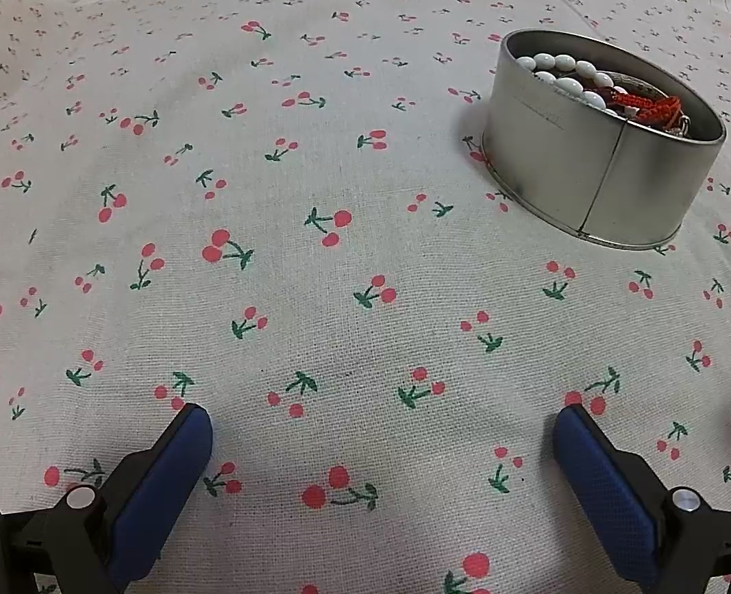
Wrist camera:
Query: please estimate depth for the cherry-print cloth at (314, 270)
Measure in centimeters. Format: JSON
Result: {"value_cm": 12.4}
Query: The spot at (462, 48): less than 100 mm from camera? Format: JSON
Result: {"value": false}
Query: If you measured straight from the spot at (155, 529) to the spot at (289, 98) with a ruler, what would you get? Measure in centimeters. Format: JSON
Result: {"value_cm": 17.2}
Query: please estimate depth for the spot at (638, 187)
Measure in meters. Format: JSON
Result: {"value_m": 0.114}
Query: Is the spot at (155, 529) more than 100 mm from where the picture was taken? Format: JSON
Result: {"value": false}
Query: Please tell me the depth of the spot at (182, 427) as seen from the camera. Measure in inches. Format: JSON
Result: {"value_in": 3.5}
